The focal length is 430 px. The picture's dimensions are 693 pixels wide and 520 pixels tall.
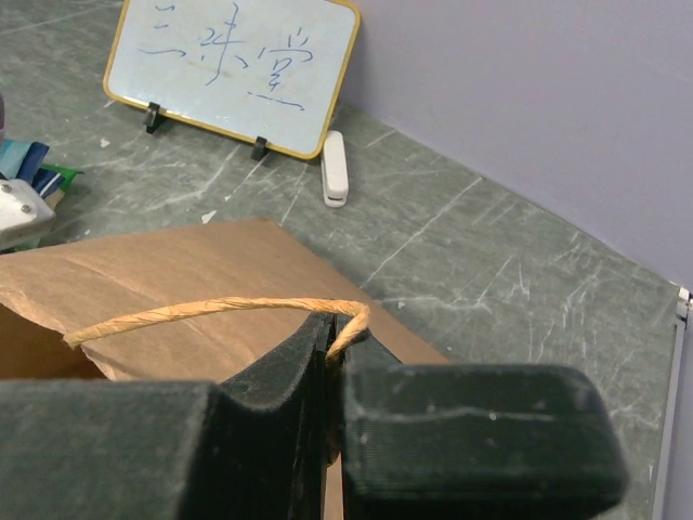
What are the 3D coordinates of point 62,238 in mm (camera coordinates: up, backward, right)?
(21, -483, -335)

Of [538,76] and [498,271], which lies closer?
[538,76]

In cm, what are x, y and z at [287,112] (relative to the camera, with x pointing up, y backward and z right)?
(19.1, -56.1, -8.9)

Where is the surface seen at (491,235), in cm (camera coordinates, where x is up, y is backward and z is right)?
(3.0, -59.0, 18.9)

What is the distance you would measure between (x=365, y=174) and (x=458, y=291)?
207mm

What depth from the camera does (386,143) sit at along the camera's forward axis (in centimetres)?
63.5

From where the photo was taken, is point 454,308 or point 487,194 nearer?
point 454,308

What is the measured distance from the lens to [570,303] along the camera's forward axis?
1.841ft

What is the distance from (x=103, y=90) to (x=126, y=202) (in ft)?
0.644

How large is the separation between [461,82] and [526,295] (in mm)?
290

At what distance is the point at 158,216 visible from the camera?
0.518m

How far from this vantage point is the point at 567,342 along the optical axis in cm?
53.3

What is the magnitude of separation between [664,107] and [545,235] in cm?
21.0

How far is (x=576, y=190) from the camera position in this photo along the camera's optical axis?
586mm

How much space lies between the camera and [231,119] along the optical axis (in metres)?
0.560

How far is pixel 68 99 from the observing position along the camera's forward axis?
1.889ft

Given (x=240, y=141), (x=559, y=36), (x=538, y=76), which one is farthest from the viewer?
(x=240, y=141)

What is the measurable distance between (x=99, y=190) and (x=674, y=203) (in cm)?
71.5

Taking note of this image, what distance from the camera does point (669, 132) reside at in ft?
1.534

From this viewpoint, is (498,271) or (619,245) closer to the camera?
(498,271)

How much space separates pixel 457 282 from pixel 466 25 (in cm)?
30.9

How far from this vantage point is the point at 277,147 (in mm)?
564

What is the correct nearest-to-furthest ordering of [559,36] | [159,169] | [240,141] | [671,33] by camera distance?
[671,33]
[559,36]
[159,169]
[240,141]
